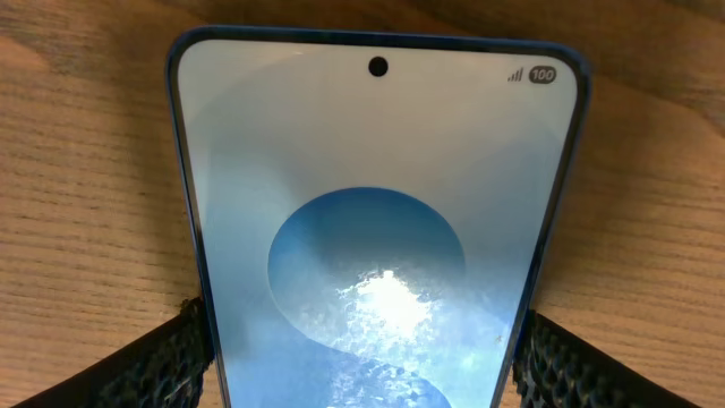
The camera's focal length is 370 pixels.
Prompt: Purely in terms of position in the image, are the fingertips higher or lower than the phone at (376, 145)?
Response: lower

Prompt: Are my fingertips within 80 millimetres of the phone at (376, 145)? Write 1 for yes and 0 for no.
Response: 1

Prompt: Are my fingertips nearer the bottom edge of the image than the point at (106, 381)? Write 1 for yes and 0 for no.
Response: 0

